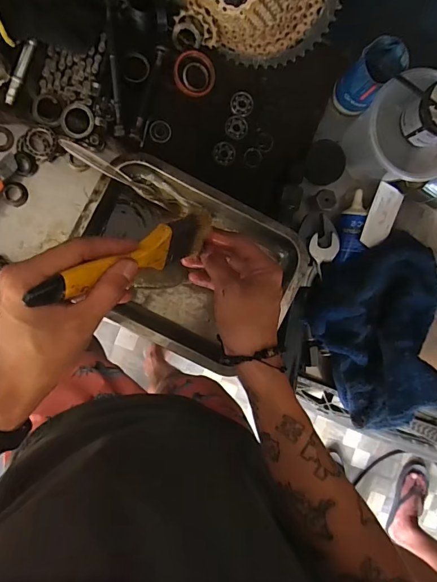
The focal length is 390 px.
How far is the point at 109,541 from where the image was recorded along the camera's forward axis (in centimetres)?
25.2

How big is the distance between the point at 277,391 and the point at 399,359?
0.237 meters

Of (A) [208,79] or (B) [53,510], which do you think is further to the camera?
(A) [208,79]

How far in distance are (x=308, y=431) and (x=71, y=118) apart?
0.423m

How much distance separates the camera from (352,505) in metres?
0.333

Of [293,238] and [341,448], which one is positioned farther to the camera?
[341,448]

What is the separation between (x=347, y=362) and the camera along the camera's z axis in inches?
19.75

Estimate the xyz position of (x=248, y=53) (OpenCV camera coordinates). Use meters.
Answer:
(0.035, -0.281, 0.458)

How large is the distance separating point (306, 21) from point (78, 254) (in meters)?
0.337

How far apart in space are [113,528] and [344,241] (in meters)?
0.405

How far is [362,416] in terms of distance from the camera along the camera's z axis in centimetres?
52.3

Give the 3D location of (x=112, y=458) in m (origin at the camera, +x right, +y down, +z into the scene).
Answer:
(-0.099, 0.156, 0.362)

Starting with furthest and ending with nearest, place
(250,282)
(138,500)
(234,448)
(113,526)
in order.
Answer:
(234,448) → (250,282) → (138,500) → (113,526)

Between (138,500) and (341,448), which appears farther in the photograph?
(341,448)

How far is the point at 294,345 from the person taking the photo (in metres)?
0.492

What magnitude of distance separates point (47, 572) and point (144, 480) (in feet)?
0.358

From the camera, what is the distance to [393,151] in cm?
51.9

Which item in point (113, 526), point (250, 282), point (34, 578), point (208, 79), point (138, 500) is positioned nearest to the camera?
point (34, 578)

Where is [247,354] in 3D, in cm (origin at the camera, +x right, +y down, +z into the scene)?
(2.6, 5.7, 34.9)

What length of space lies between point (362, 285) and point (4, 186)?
44.3cm

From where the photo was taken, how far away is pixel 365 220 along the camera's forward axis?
1.613 feet

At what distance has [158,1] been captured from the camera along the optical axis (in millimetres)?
441

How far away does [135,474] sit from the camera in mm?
336
